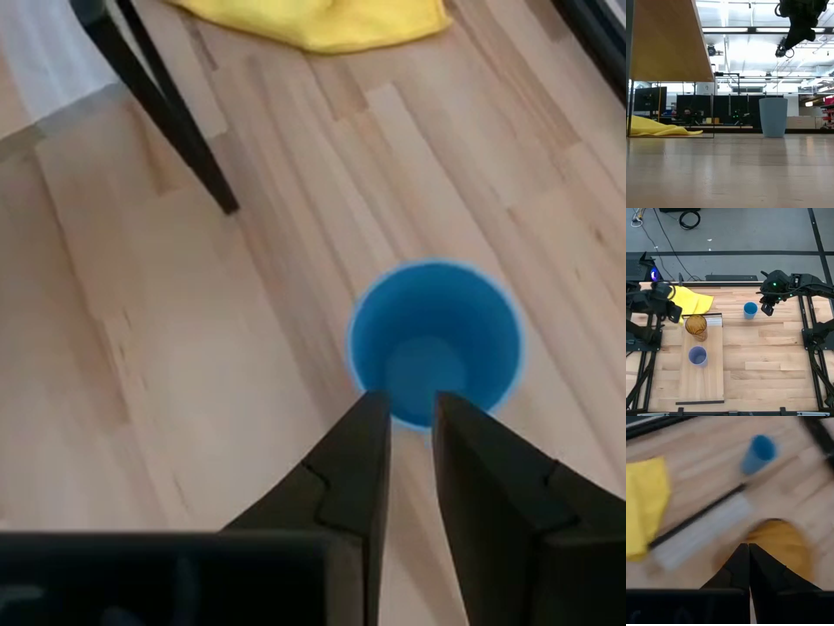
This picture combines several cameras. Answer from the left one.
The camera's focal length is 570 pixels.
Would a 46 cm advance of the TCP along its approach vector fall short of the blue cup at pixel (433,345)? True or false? False.
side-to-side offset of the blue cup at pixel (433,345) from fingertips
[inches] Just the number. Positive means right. 1.3
